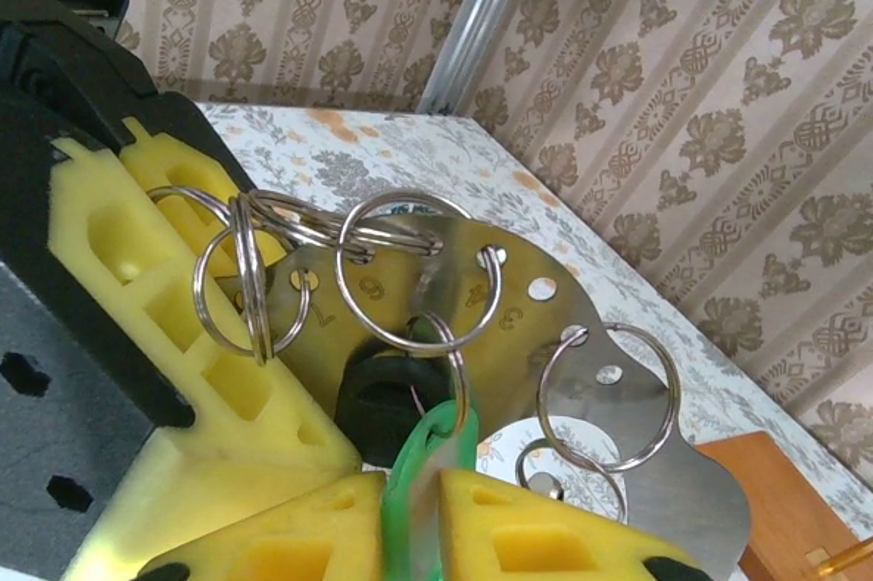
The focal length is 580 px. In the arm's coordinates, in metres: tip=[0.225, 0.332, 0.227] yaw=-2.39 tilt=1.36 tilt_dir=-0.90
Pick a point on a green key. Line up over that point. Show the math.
Green key: pixel (429, 465)
Spot straight below the gripper: (413, 497)
Offset right in the image ≈ -0.002 m
Offset up in the image ≈ -0.002 m
Image right, in the arm's axes = (cos(yaw), sin(yaw)) = (cos(-2.39), sin(-2.39)) = (-0.731, -0.683)
Image up, in the arm's axes = (-sin(yaw), cos(yaw)) = (0.683, -0.731)
Move = offset right × image right + offset up × image up = -0.002 × (-0.731, -0.683) + (-0.002) × (0.683, -0.731) = (0.000, 0.003) m
New position = tip + move = (0.225, 0.332) + (0.000, 0.003) = (0.225, 0.335) m
Length of the move = √(0.000² + 0.003²) = 0.003 m
Lined up already (within 0.02 m)? 0.003 < 0.02, so yes
